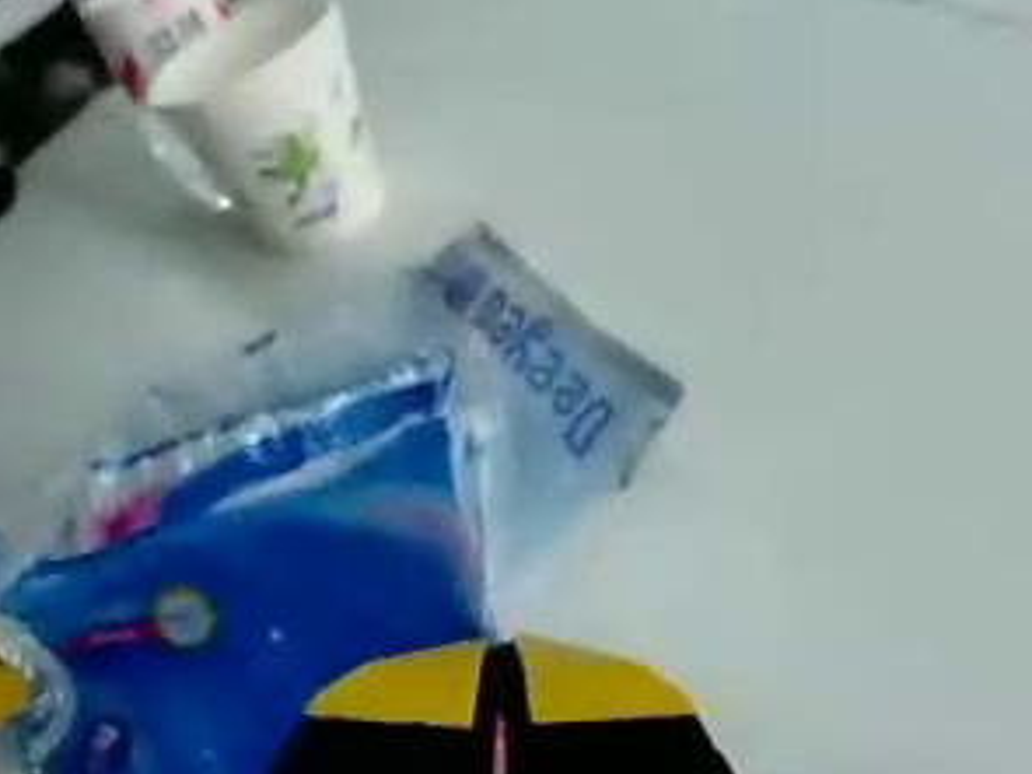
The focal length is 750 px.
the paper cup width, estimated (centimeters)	6
